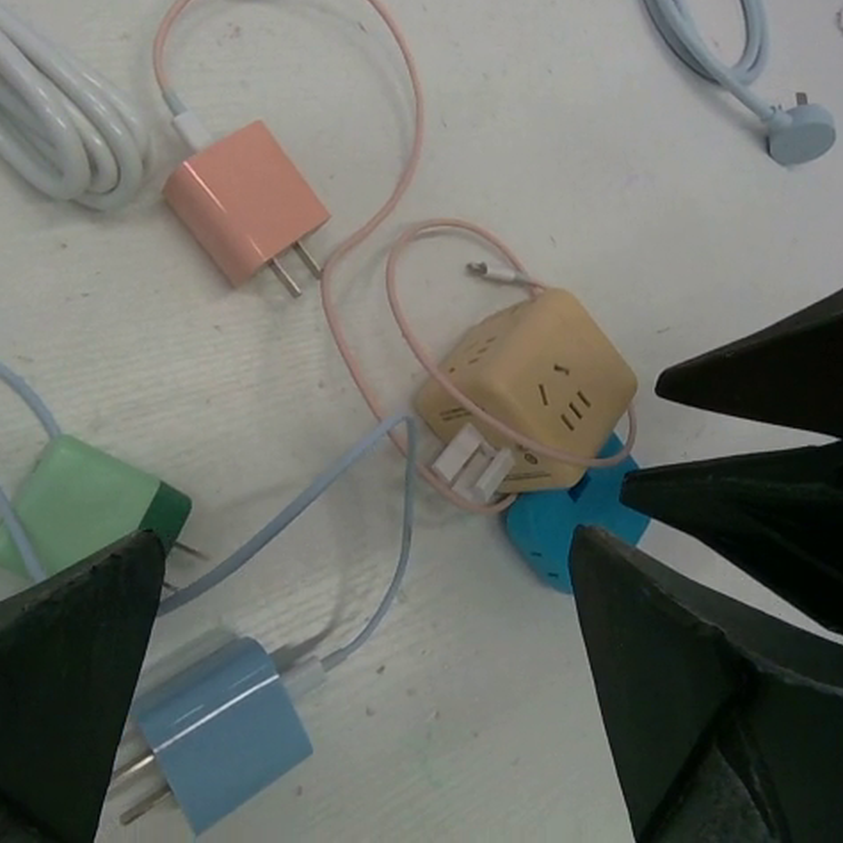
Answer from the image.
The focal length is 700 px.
<question>If you cut the photo in half but wanted to keep the light-blue charger at pixel (x=208, y=737), which half would you throw away, right or left?</question>
<answer>right</answer>
<question>Suppose the frame were flipped horizontally; would the green charger at pixel (x=84, y=505) then be rightward of the tan socket cube at pixel (x=523, y=390)?</question>
<answer>yes</answer>
<question>A list of the two items meant to run from left to right was accidentally written right to left. Which item heads that mistaken list, the green charger at pixel (x=84, y=505) or the pink charger at pixel (x=244, y=200)?</question>
<answer>the pink charger</answer>
<question>Is the light-blue charger at pixel (x=208, y=737) more or less of a hazard to an arm working on the right side of the view than to one on the left?</question>
<answer>less</answer>
<question>To reach the pink charger at pixel (x=244, y=200) starting at the tan socket cube at pixel (x=523, y=390), which would be the wrong way to move in the image, right or left?</question>
<answer>right</answer>
<question>Using the usual image convention with the origin at the top-left corner, which has a smaller row index: the pink charger at pixel (x=244, y=200) or the tan socket cube at pixel (x=523, y=390)?</question>
<answer>the pink charger</answer>
